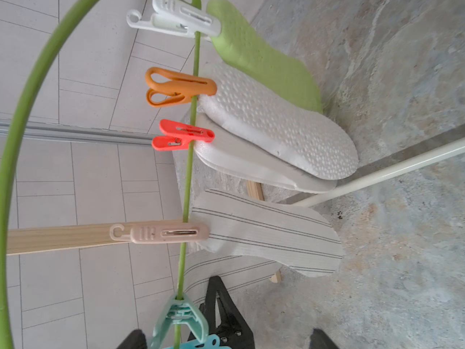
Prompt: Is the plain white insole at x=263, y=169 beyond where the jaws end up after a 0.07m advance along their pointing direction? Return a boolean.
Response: true

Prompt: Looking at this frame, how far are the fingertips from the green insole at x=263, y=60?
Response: around 0.253m

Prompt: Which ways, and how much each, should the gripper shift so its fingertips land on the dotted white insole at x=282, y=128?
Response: 0.056m right, 0.040m up, 0.181m forward

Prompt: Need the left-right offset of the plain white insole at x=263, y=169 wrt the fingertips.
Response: 0.038m right

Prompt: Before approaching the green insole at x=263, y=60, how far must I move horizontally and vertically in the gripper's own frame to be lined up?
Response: 0.040m right, 0.097m up

